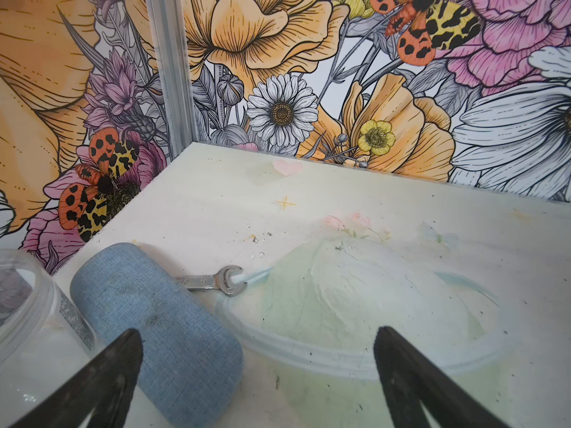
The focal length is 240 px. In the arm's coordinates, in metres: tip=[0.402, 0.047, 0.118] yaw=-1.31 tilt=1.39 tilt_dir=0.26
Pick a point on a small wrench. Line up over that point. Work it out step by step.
Small wrench: pixel (212, 284)
Going straight down, the gripper lands at: (251, 427)
Gap right in the picture ≈ -0.040 m
Gap up in the picture ≈ 0.100 m
Picture right, in the arm's axes = (cos(yaw), sin(yaw)) = (cos(-1.31), sin(-1.31)) = (0.258, -0.966)
Picture up, in the arm's axes = (-sin(yaw), cos(yaw)) = (0.966, 0.258)
Move = gap right · picture right + gap up · picture up = -0.040 · (0.258, -0.966) + 0.100 · (0.966, 0.258) = (0.086, 0.064) m
New position = tip + move = (0.402, 0.047) + (0.086, 0.064) = (0.488, 0.111) m
Distance to move = √(0.086² + 0.064²) = 0.107 m
Lined up already (within 0.02 m)? 0.107 ≥ 0.02, so no
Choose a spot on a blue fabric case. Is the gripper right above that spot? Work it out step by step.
Blue fabric case: pixel (155, 325)
Going straight down, the gripper lands at: (251, 427)
Gap right in the picture ≈ -0.068 m
Gap up in the picture ≈ 0.043 m
Picture right, in the arm's axes = (cos(yaw), sin(yaw)) = (cos(-1.31), sin(-1.31)) = (0.258, -0.966)
Picture up, in the arm's axes = (-sin(yaw), cos(yaw)) = (0.966, 0.258)
Move = gap right · picture right + gap up · picture up = -0.068 · (0.258, -0.966) + 0.043 · (0.966, 0.258) = (0.024, 0.077) m
New position = tip + move = (0.402, 0.047) + (0.024, 0.077) = (0.426, 0.124) m
Distance to move = √(0.024² + 0.077²) = 0.081 m
Lined up (within 0.02 m)? 0.081 ≥ 0.02, so no
